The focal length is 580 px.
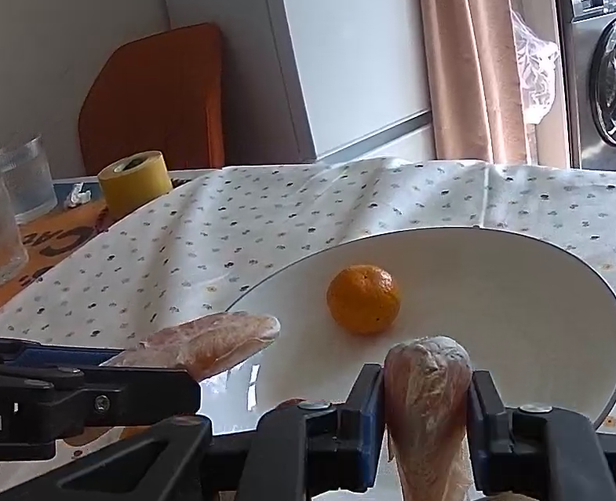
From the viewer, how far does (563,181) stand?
459 mm

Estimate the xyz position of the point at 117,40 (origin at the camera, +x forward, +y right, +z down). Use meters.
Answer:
(1.380, -0.507, -0.522)

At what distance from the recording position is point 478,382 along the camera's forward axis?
115mm

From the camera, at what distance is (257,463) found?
0.079 metres

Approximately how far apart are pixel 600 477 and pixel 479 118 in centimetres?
129.0

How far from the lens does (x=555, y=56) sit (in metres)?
1.434

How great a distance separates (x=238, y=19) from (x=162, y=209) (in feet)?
2.286

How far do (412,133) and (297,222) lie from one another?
834 mm

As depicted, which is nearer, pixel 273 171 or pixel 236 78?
pixel 273 171

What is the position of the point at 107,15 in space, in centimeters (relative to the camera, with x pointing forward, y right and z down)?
(134.4, -53.1, -57.9)

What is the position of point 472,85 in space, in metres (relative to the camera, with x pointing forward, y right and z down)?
(1.239, 0.358, -0.372)

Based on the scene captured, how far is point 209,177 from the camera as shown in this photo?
660 millimetres

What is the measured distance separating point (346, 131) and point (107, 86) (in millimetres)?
625

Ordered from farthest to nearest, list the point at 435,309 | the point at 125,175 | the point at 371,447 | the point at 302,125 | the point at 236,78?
the point at 236,78
the point at 302,125
the point at 125,175
the point at 435,309
the point at 371,447

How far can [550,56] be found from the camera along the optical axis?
1415 millimetres

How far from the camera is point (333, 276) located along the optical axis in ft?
1.158

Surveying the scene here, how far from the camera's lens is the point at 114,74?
1.346 meters

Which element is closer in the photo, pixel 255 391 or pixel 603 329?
pixel 603 329

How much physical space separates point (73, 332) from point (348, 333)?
22.8 cm

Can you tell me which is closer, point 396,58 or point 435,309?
point 435,309

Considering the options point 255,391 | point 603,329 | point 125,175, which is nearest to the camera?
point 603,329

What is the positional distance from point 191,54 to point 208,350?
112.8 cm

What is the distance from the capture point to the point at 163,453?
0.084 meters
